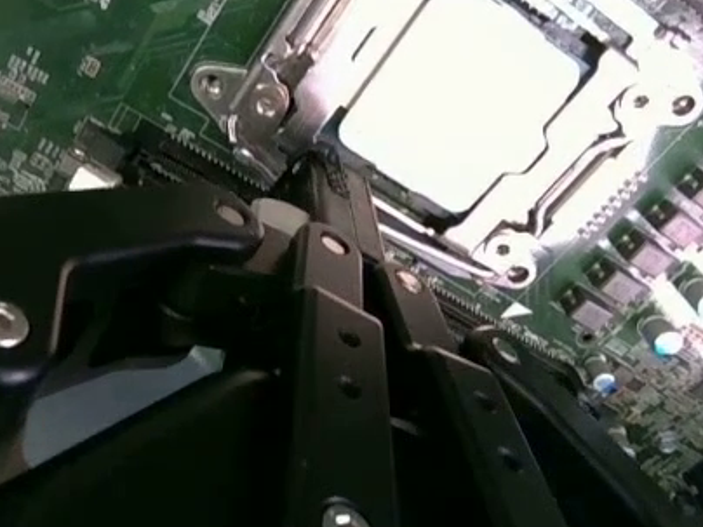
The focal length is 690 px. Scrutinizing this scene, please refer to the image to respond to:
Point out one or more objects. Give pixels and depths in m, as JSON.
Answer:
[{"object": "socket", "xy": [296, 58], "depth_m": 0.149}, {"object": "cpu", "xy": [461, 91], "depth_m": 0.154}]

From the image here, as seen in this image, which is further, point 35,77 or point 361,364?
point 35,77

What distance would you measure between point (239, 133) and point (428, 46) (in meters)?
0.047

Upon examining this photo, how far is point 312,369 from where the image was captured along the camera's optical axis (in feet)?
0.280

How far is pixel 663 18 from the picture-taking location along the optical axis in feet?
0.512

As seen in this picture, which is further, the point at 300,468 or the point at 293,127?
the point at 293,127

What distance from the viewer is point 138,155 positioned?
14.9 centimetres

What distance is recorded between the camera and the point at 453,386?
98 mm

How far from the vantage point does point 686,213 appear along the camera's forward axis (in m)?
0.180

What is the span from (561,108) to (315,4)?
6.0cm

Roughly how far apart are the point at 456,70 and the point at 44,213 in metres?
0.096

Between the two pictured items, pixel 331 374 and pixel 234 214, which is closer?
pixel 331 374

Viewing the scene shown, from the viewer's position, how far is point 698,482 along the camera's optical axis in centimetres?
23.3

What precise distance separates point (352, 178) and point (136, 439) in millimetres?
95

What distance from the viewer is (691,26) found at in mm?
158

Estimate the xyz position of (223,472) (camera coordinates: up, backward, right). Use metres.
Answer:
(-0.023, -0.074, -0.014)

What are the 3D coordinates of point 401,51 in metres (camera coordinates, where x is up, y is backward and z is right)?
(0.046, -0.148, 0.010)

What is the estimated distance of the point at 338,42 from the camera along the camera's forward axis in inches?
5.79
